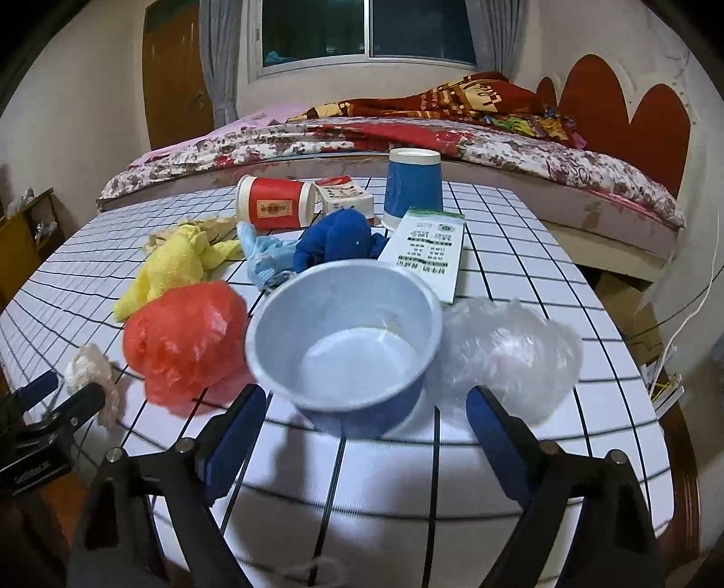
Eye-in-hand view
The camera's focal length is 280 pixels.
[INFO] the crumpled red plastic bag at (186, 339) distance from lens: 12 cm
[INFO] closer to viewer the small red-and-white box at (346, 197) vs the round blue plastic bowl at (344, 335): The round blue plastic bowl
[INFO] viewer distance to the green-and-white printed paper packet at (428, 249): 18 cm
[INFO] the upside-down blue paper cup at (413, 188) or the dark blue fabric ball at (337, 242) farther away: The upside-down blue paper cup
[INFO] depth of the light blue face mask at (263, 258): 20 cm
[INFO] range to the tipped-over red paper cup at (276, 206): 27 cm
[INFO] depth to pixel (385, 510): 10 cm
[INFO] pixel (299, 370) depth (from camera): 14 cm
